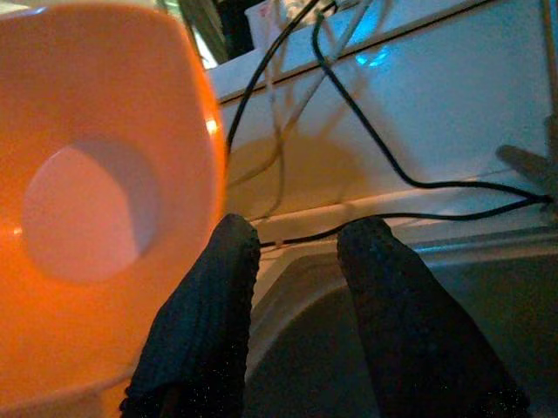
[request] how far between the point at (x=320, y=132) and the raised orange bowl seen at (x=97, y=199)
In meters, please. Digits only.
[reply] 0.264
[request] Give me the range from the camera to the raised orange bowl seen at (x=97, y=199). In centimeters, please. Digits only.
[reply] 20.4
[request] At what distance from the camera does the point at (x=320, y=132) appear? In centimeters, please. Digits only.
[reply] 40.0
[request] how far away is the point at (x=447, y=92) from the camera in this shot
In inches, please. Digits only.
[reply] 13.3
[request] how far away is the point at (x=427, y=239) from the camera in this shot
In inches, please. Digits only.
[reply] 13.3
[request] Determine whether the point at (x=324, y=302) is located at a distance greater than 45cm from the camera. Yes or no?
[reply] no
